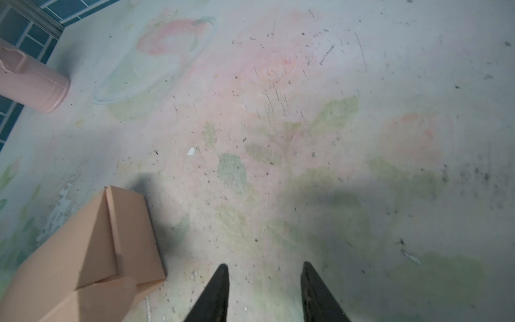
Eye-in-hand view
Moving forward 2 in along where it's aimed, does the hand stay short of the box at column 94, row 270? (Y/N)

N

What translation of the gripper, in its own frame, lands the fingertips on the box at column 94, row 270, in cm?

left by 12.6, then down by 3.7, then forward by 2.6

